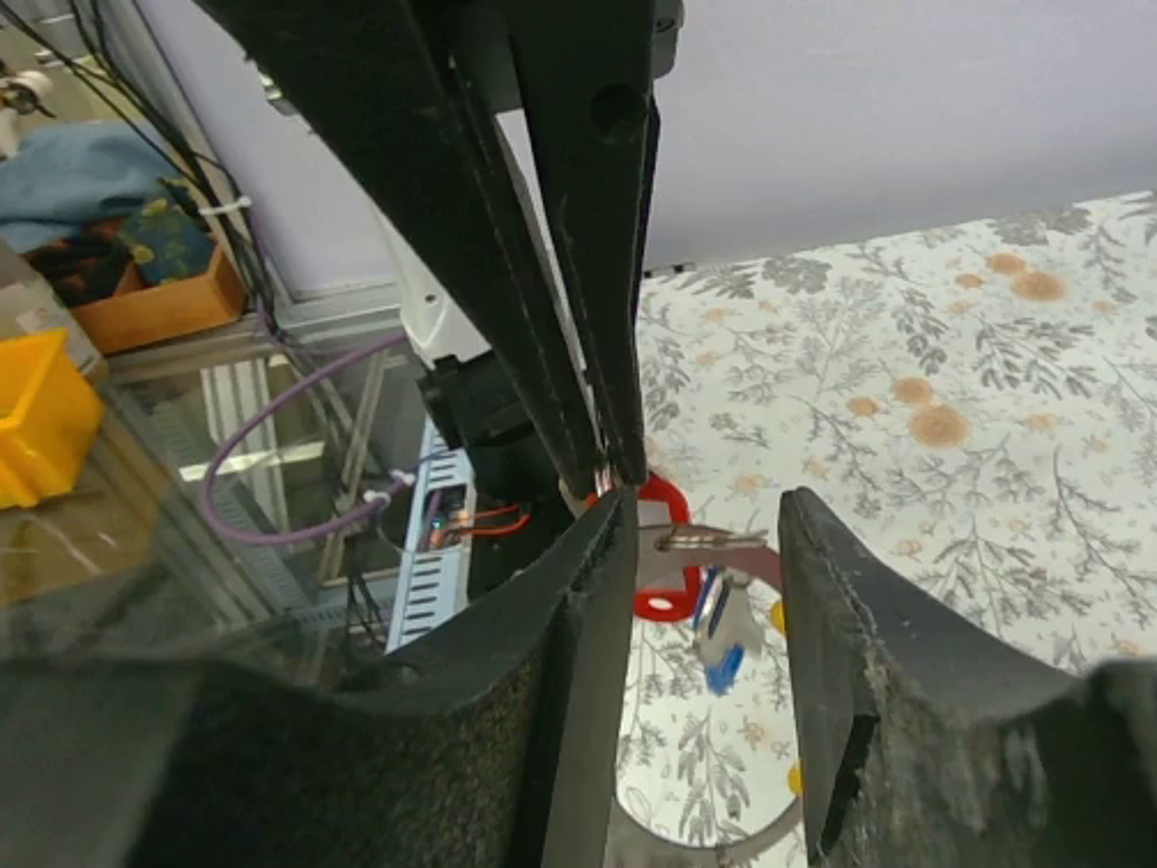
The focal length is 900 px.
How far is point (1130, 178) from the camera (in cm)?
87.1
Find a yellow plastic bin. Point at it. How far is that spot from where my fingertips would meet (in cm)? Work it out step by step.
Where the fingertips would meet: at (710, 505), depth ≈ 14.9 cm
Yellow plastic bin: at (33, 410), depth ≈ 64.2 cm
Forward = object depth − fingertip depth = 64.2 − 14.9 = 49.3 cm
Right of the fingertips ≈ -49.0 cm
Down from the fingertips ≈ -0.5 cm
Total distance = √(forward² + right² + down²) = √(49.3² + (-49.0)² + (-0.5)²) = 69.5 cm
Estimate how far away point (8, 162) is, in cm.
89.3
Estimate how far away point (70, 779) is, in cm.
3.2
